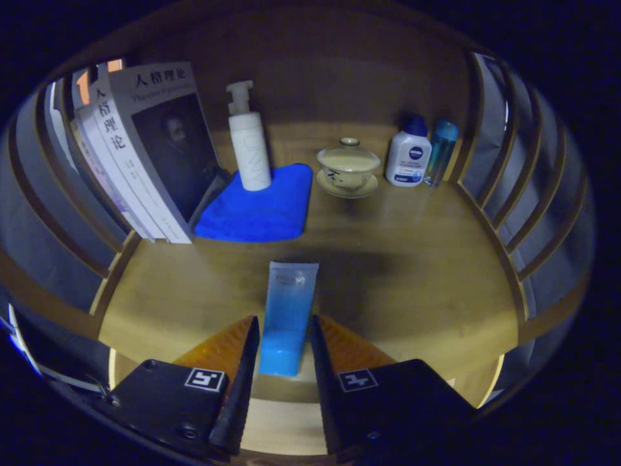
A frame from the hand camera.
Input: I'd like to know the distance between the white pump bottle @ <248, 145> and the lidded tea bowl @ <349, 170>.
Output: 13.0 cm.
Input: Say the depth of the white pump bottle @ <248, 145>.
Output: 23.2 cm.
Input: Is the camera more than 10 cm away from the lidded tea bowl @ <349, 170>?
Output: Yes.
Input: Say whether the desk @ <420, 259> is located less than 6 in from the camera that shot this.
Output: No.
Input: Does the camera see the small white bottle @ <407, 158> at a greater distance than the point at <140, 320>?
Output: Yes.
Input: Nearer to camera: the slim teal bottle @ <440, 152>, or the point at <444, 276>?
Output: The point at <444, 276>.
